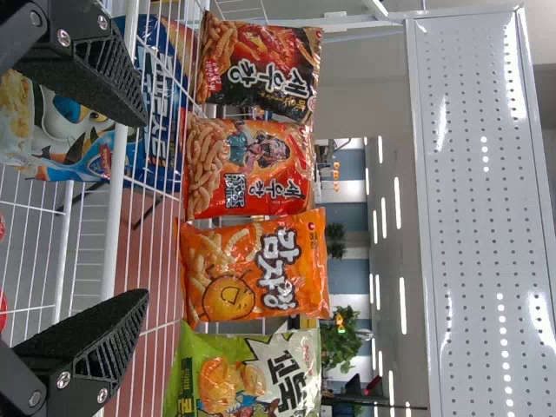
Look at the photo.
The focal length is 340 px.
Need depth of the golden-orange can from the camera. I can't spot any golden-orange can.
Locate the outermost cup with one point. The camera can't see the outermost cup from here.
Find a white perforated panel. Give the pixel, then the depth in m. (478, 208), 0.512 m
